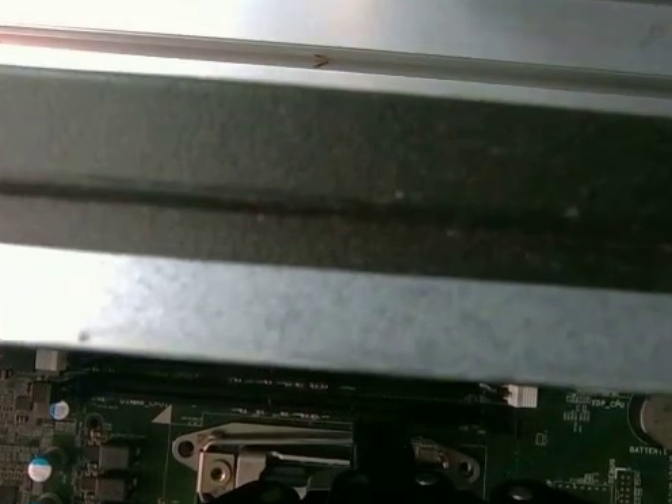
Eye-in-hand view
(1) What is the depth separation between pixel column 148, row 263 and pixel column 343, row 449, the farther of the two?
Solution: Looks like 144 mm.
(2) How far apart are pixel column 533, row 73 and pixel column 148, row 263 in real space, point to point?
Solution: Straight line: 212 mm.
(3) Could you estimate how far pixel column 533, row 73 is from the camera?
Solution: Roughly 213 mm from the viewpoint.
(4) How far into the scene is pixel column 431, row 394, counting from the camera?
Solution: It's about 181 mm away.
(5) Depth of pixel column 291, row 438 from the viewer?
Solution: I'd estimate 181 mm.
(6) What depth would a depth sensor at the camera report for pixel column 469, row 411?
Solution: The depth is 181 mm.
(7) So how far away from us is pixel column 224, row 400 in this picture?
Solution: Somewhere near 184 mm.
